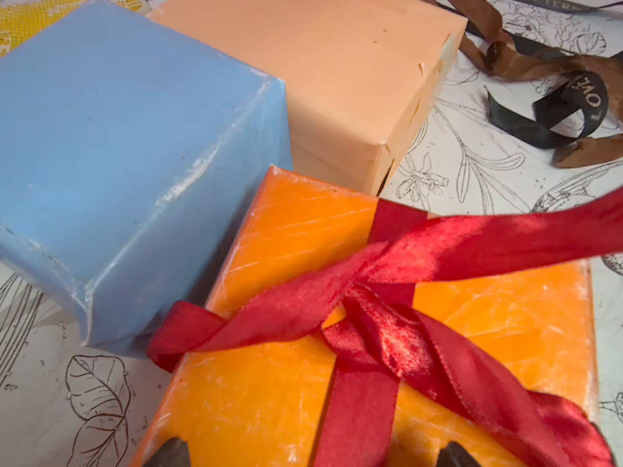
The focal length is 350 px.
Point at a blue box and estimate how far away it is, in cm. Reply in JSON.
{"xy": [95, 156], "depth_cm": 14.3}
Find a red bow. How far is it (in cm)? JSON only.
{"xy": [478, 246], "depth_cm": 10.1}
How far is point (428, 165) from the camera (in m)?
0.255
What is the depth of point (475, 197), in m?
0.244
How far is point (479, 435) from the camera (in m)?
0.100
